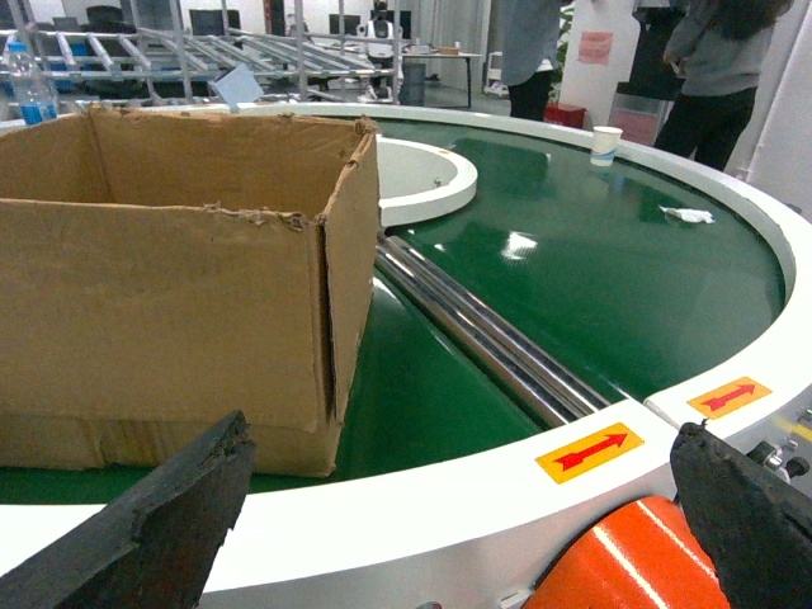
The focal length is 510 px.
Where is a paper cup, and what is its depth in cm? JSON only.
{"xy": [605, 144], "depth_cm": 120.4}
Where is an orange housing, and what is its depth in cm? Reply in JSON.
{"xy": [635, 558], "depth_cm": 28.6}
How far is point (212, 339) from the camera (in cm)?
29.7
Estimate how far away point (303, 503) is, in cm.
28.3
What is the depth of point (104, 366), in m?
0.308
